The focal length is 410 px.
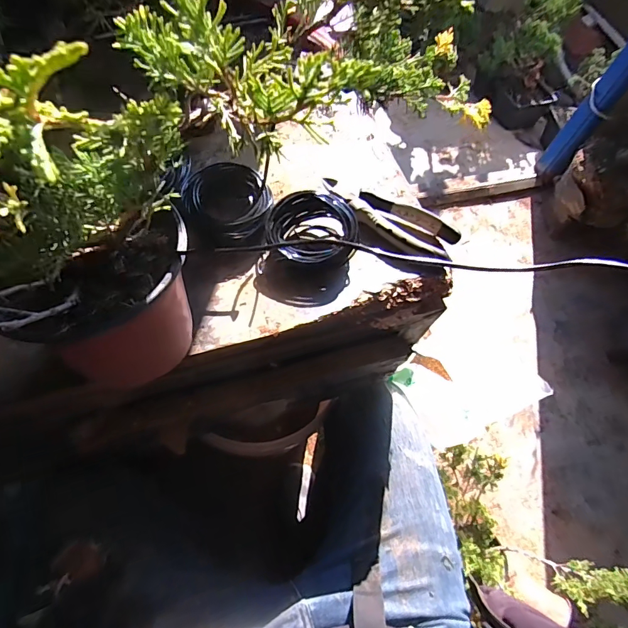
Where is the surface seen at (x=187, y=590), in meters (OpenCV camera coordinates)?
(-0.135, 0.294, 0.431)

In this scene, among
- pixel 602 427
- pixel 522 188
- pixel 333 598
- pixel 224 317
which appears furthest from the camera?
pixel 522 188

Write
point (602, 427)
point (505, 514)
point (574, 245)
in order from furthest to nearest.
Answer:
point (574, 245) → point (602, 427) → point (505, 514)

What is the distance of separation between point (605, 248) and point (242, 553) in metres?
1.264

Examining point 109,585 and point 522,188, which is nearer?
point 109,585

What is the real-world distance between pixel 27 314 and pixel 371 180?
0.377 m

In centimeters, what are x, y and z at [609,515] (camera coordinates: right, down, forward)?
(66.5, 45.5, 93.2)

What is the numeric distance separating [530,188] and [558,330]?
0.509 meters

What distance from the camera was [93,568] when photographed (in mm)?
412

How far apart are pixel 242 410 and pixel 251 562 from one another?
0.256m

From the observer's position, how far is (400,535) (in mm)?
490

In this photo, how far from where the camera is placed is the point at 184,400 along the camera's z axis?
40.8cm

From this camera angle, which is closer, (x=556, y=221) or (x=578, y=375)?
(x=578, y=375)

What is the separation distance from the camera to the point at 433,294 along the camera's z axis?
1.401 ft

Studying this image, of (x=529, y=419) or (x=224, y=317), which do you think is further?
(x=529, y=419)

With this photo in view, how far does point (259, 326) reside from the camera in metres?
0.382

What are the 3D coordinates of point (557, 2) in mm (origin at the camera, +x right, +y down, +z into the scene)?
(858, -1100, 1491)

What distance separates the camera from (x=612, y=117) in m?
1.129

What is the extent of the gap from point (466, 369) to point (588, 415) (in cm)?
30.7

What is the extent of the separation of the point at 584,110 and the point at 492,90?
0.443 meters

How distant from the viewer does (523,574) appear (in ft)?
2.679

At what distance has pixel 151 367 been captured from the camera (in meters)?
0.326

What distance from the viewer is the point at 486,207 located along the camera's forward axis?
1.318m
